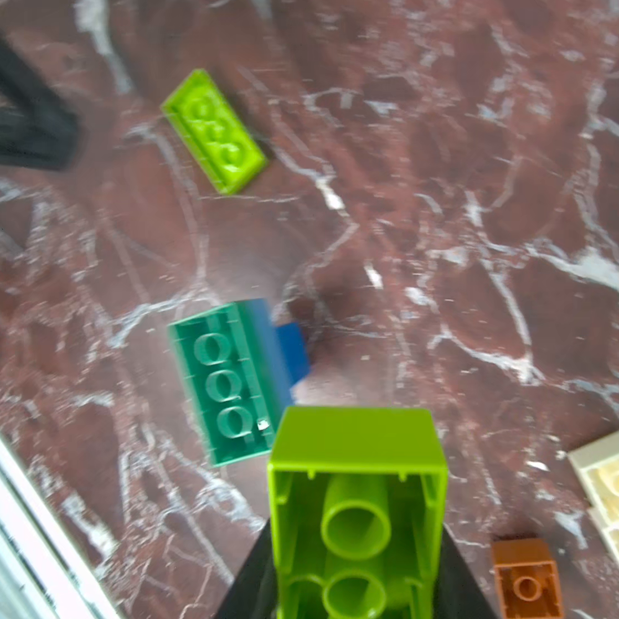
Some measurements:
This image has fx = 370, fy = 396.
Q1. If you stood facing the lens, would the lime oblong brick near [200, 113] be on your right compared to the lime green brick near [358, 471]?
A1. yes

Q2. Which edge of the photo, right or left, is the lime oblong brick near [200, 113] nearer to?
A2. left

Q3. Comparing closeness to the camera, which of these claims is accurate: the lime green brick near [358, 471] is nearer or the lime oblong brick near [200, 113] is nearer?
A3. the lime green brick is nearer

